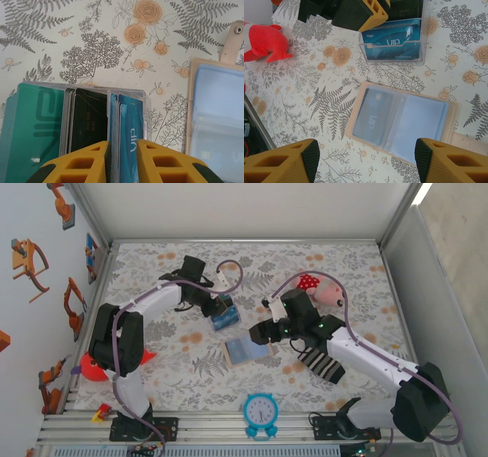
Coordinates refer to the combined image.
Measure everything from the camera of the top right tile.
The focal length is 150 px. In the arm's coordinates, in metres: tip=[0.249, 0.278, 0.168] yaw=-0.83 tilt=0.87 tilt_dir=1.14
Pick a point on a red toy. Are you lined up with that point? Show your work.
Red toy: pixel (262, 42)
Going straight down, the gripper lands at: (409, 142)
Error right in the picture ≈ -0.339 m
Error up in the picture ≈ 0.248 m
Picture right, in the arm's axes = (cos(yaw), sin(yaw)) = (cos(-0.83), sin(-0.83)) = (0.675, -0.738)
Picture up, in the arm's axes = (-sin(yaw), cos(yaw)) = (0.738, 0.675)
Move = error right * picture right + error up * picture up = -0.339 * (0.675, -0.738) + 0.248 * (0.738, 0.675) = (-0.046, 0.418) m
Goal = tip + move = (0.249, 0.278) + (-0.046, 0.418) = (0.203, 0.696) m
Length of the move = sqrt((-0.046)^2 + 0.418^2) = 0.421 m
Lined up (within 0.02 m)? 0.421 >= 0.02, so no
